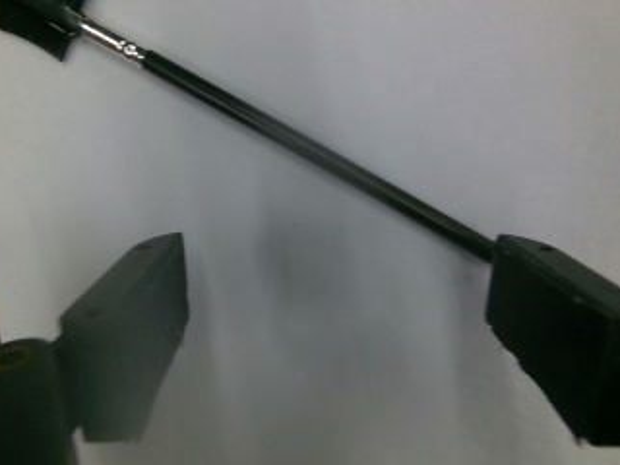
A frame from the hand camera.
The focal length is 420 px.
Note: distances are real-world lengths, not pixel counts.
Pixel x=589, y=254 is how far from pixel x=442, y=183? ~4.4 cm
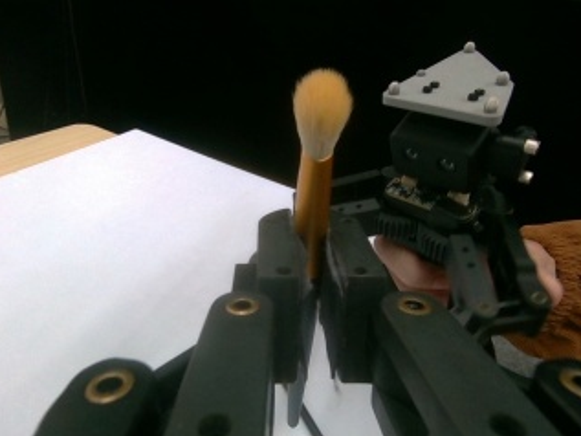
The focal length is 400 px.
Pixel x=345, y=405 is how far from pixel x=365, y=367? ~21.8 cm
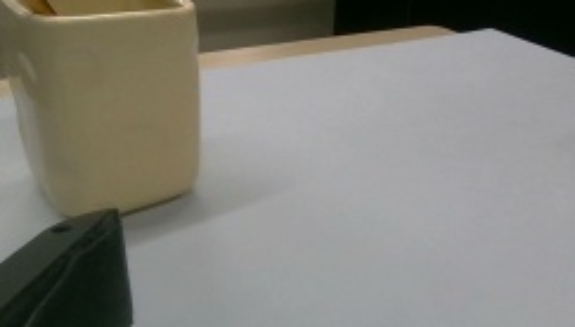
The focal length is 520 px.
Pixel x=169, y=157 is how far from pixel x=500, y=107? ~32.8 cm
